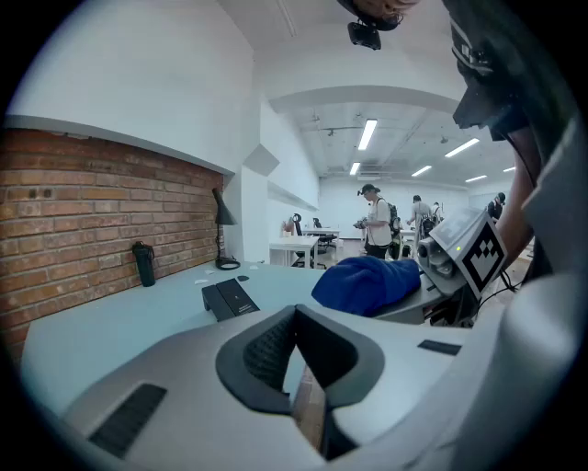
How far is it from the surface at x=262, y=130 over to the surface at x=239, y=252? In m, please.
0.974 m.
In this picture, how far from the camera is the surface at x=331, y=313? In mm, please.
92 mm.
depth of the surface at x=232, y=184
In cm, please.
99.6 cm.
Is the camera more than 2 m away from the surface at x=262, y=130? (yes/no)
No.
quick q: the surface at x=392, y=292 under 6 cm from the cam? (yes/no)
No.
